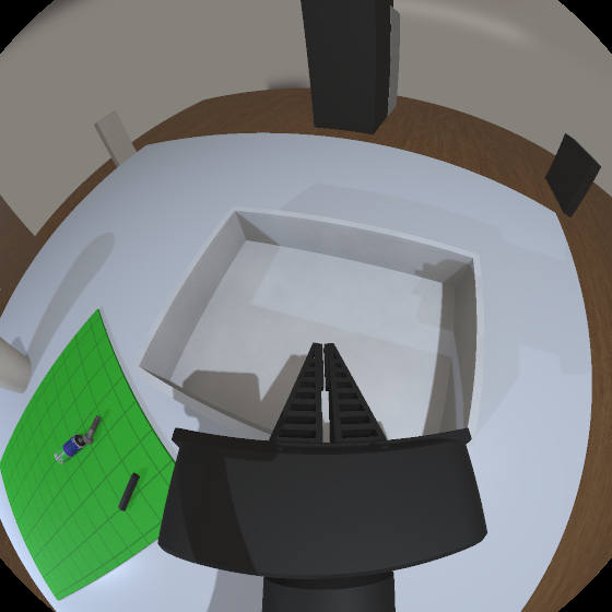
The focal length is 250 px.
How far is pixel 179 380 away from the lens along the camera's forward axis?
169mm

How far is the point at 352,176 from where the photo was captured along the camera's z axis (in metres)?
0.284

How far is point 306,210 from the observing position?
255 mm

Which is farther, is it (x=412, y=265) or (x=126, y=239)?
(x=126, y=239)

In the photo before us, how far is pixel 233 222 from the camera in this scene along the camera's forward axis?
206 mm

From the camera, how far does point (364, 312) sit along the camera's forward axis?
18.5 cm

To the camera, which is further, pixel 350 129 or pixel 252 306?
pixel 350 129

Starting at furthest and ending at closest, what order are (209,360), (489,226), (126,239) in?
(126,239) → (489,226) → (209,360)

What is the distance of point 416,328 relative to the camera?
0.569ft

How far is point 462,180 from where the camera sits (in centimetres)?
27.4

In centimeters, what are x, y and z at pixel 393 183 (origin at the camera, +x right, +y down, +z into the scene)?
(11.1, -15.6, 27.2)

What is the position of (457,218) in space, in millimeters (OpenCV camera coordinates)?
(174, -101, 234)

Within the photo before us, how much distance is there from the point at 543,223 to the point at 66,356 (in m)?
0.659

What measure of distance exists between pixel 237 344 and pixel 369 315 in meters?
0.103

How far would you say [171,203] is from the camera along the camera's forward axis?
0.989 feet

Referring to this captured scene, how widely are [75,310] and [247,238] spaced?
25.5 cm

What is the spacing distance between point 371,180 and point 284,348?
234 mm
